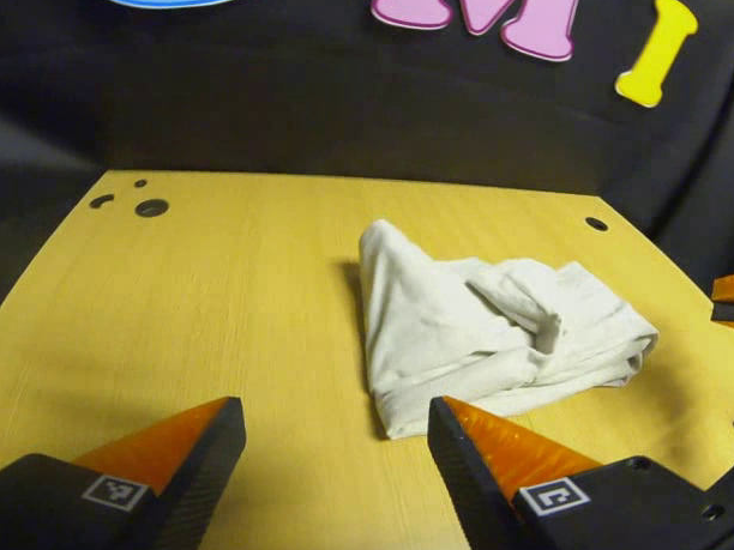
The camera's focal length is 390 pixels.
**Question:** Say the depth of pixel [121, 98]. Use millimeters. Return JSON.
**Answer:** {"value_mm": 438}

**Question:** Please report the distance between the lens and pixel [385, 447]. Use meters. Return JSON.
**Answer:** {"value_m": 0.310}

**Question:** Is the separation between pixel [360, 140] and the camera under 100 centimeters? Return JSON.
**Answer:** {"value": true}

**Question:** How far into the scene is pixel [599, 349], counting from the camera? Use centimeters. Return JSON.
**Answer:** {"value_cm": 38.6}

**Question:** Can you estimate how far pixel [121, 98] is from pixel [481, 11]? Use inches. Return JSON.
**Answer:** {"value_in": 21.9}

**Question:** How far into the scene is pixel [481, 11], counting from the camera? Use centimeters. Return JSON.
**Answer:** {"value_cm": 39.3}

